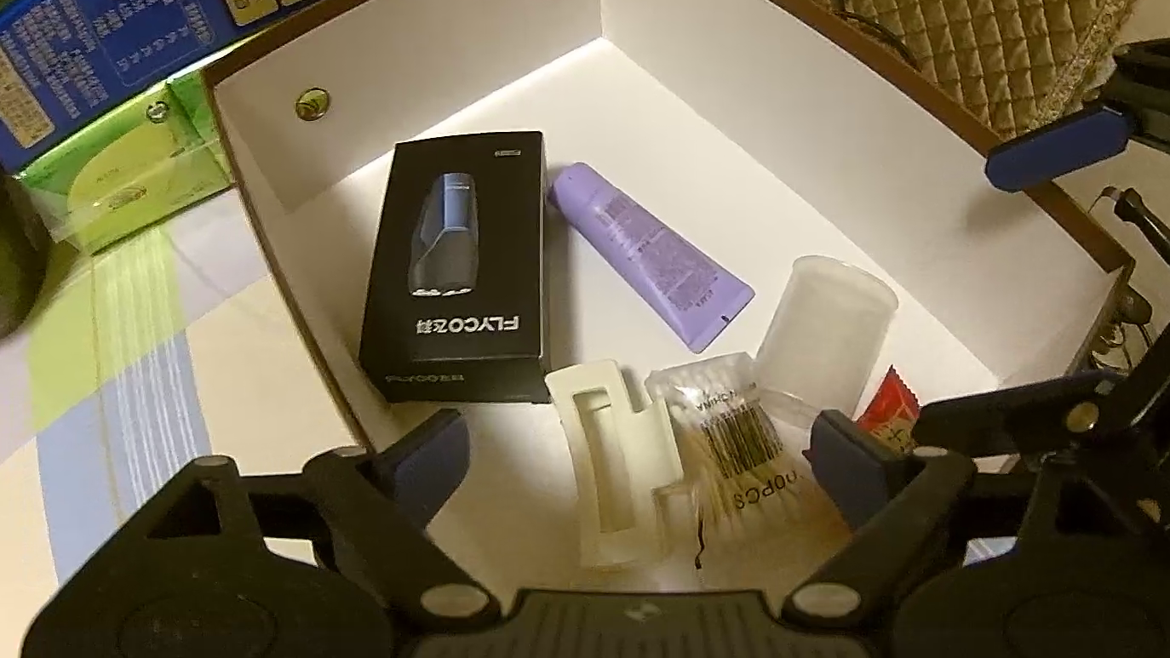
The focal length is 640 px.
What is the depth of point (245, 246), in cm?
33.3
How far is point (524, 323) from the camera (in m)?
0.259
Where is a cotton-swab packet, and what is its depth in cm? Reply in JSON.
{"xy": [730, 448], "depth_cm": 24.0}
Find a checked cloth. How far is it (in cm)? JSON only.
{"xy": [100, 363], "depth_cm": 28.4}
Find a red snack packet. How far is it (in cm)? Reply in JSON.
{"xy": [889, 409], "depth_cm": 25.9}
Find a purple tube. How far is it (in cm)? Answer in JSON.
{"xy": [645, 252], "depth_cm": 31.1}
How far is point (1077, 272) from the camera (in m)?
0.214
